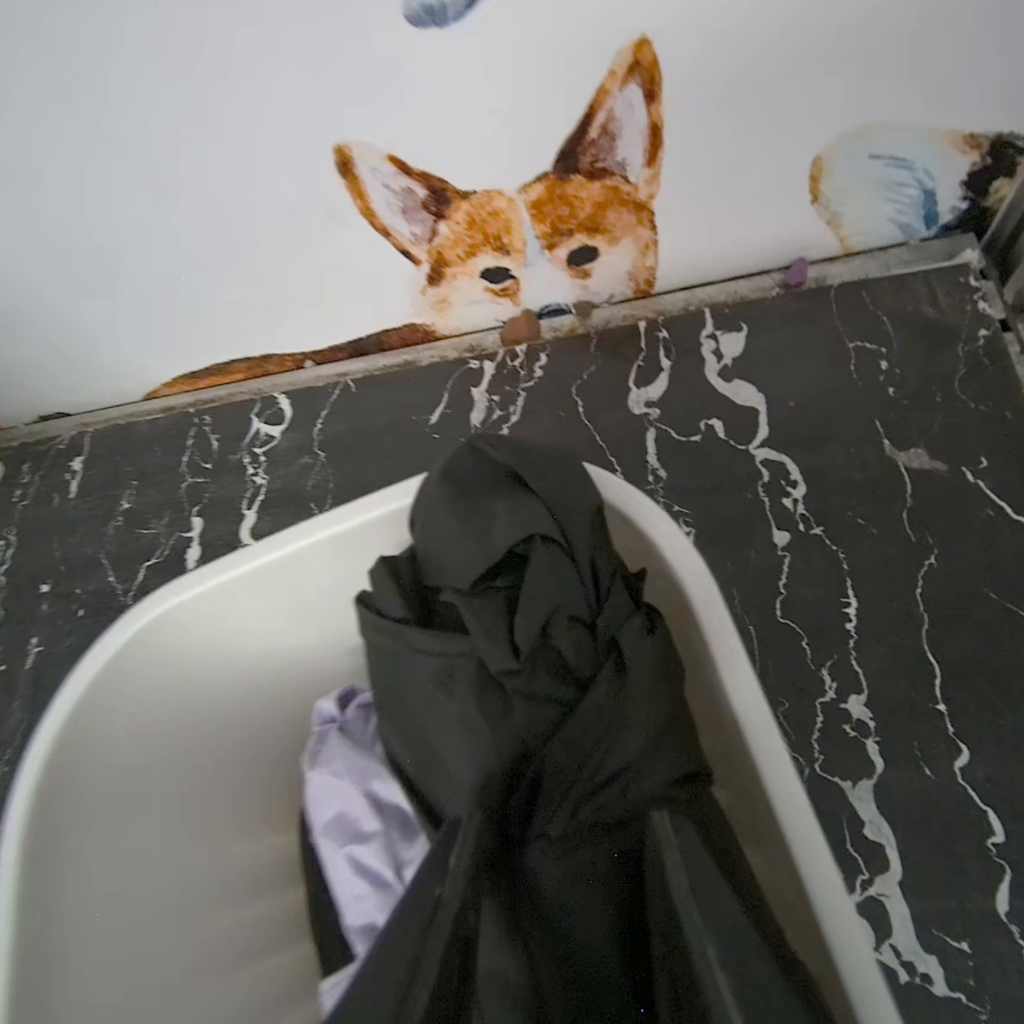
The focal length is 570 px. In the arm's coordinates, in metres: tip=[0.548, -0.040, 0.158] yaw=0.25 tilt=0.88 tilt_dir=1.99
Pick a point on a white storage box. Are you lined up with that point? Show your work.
White storage box: at (148, 887)
Spot straight below the gripper: (642, 806)
Error right in the image: about -0.113 m
Error up in the image: about -0.014 m
Image right, in the arm's axes = (cos(yaw), sin(yaw)) = (cos(0.25), sin(0.25)) = (0.969, 0.247)
Image up, in the arm's axes = (-sin(yaw), cos(yaw)) = (-0.247, 0.969)
Move = error right * image right + error up * image up = -0.113 * (0.969, 0.247) + (-0.014) * (-0.247, 0.969) = (-0.106, -0.041) m
Target = tip + move = (0.548, -0.040) + (-0.106, -0.041) = (0.442, -0.081) m
Distance to move = sqrt((-0.106)^2 + (-0.041)^2) = 0.114 m
Lined up (within 0.02 m)? 0.114 >= 0.02, so no
